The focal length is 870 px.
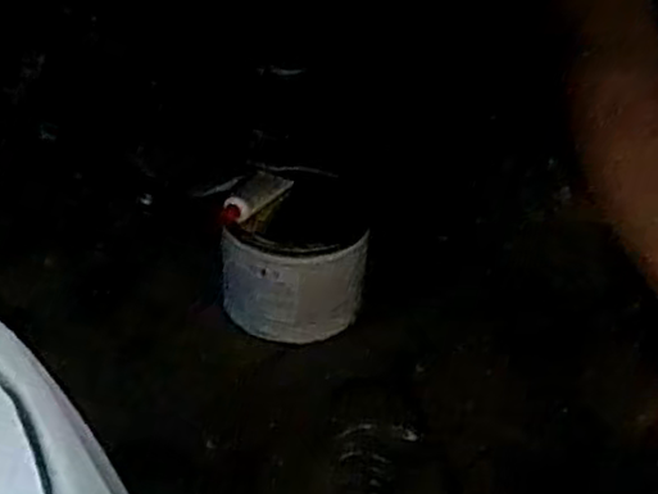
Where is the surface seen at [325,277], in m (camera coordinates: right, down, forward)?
(-0.004, 0.032, 0.910)

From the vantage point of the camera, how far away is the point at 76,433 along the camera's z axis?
398mm

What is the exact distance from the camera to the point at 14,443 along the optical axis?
34.3 centimetres

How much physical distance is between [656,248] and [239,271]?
420 millimetres

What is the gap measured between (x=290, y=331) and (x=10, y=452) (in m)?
0.634

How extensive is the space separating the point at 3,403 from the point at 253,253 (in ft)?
1.921

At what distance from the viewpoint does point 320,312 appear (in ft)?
3.105

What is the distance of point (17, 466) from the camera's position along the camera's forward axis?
13.52 inches

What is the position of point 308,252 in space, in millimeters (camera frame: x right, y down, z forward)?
(-22, 5, 907)

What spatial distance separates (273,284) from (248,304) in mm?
49

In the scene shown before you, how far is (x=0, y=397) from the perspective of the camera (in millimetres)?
340

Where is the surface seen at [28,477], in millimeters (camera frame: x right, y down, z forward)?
(-123, 94, 350)

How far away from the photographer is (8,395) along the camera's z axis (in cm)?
34.4

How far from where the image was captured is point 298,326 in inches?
37.88

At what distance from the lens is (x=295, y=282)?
0.926 metres

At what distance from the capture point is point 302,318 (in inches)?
37.63
